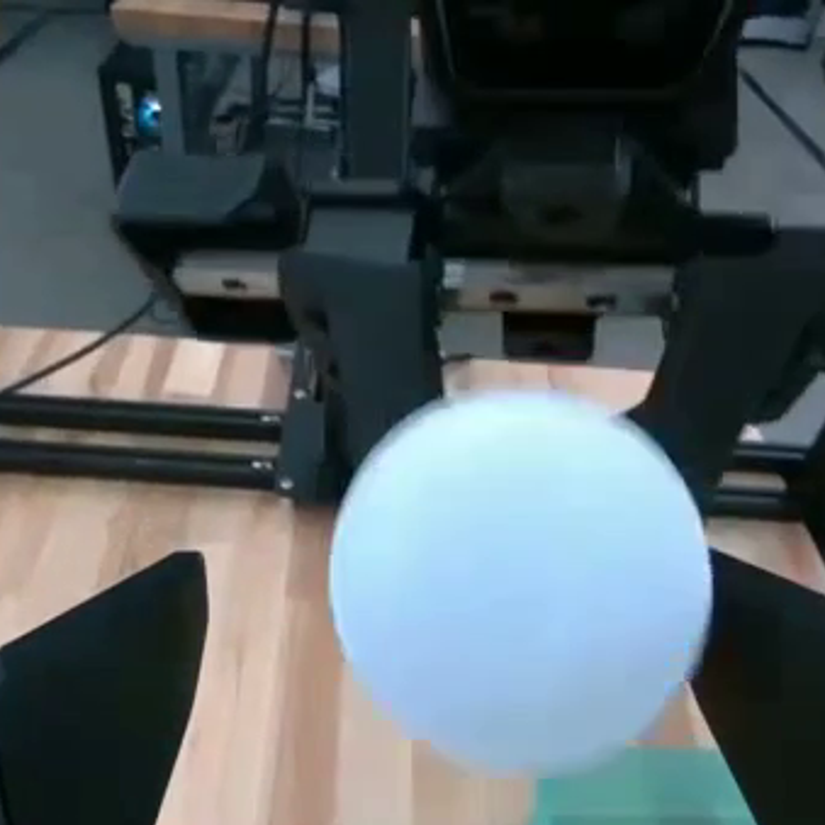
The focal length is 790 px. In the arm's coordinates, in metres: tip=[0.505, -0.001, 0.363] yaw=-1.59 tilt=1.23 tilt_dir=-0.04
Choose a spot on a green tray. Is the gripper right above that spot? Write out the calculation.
Green tray: pixel (648, 816)
Spot straight below the gripper: (433, 582)
Error right in the picture ≈ 0.176 m
Error up in the picture ≈ 0.139 m (as if seen from straight overhead; perspective puts the point's pixel below the landing spot)
Picture right, in the arm's axes = (cos(yaw), sin(yaw)) = (cos(-1.59), sin(-1.59)) = (-0.019, -1.000)
Picture up, in the arm's axes = (-sin(yaw), cos(yaw)) = (1.000, -0.019)
Move = error right × picture right + error up × picture up = 0.176 × (-0.019, -1.000) + 0.139 × (1.000, -0.019) = (0.136, -0.179) m
Target = tip + move = (0.505, -0.001) + (0.136, -0.179) = (0.641, -0.180) m
Length of the move = √(0.136² + (-0.179)²) = 0.225 m
Lined up (within 0.02 m)? 0.225 ≥ 0.02, so no
